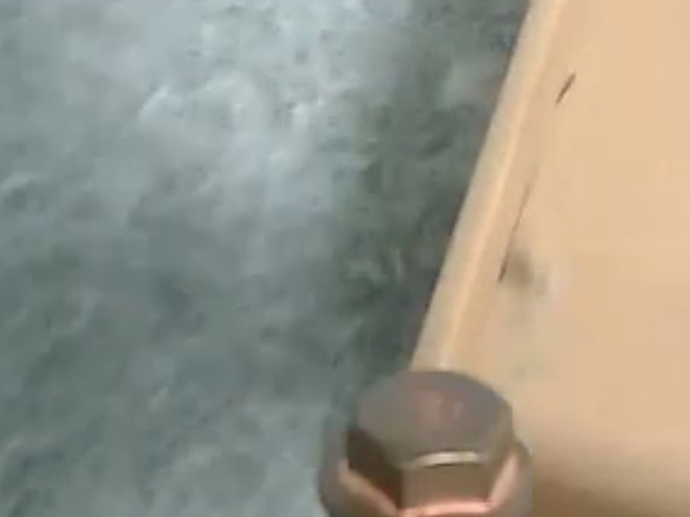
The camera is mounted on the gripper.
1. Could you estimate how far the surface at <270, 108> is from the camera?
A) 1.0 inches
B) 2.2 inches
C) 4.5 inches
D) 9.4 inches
D
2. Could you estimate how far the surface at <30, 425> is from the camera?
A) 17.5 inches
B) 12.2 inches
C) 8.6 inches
C
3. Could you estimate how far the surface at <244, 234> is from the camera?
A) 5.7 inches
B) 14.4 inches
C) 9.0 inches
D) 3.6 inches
C
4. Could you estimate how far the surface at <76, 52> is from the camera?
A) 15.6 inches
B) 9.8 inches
B
